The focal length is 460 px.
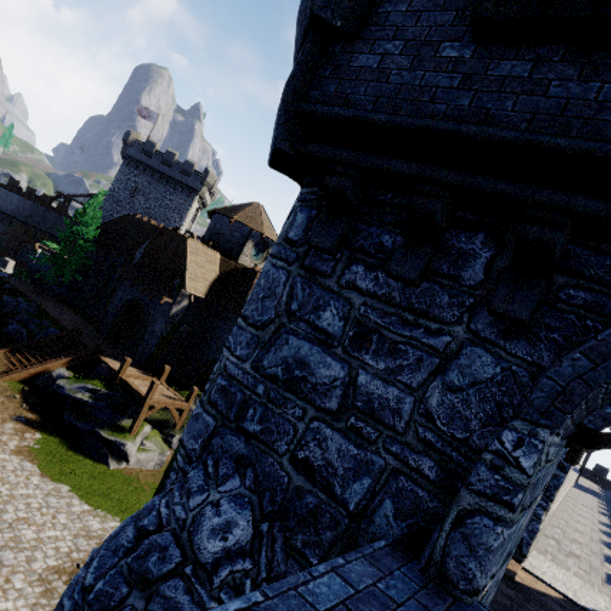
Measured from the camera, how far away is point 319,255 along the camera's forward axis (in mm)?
5002

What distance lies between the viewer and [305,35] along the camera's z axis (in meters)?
5.21

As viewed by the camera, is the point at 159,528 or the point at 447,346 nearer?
the point at 447,346

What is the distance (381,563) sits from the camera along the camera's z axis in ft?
10.9

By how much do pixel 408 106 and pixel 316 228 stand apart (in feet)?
4.78

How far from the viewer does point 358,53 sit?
4821 mm

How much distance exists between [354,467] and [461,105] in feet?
11.0

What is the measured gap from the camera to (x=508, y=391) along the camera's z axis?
368 centimetres

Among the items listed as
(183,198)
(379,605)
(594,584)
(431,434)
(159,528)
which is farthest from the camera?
(183,198)

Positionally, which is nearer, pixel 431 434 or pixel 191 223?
pixel 431 434

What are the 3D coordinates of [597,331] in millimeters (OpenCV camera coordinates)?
(2206, 196, 3475)

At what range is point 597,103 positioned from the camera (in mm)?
3445

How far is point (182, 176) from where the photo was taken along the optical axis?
5726cm

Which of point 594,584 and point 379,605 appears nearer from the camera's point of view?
point 379,605

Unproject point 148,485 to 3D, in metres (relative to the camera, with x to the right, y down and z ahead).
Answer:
(-8.31, 9.53, 23.93)

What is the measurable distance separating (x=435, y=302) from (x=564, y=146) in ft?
5.11

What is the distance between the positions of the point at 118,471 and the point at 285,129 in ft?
77.1

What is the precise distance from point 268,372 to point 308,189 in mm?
2177

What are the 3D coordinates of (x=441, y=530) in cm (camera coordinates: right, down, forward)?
(105, 173, 349)

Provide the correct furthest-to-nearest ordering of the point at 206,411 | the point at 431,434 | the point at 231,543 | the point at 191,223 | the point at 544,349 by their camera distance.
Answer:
1. the point at 191,223
2. the point at 206,411
3. the point at 231,543
4. the point at 431,434
5. the point at 544,349

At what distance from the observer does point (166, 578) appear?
4262 millimetres

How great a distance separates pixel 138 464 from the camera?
2471 centimetres

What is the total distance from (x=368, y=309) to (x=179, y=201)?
188 ft
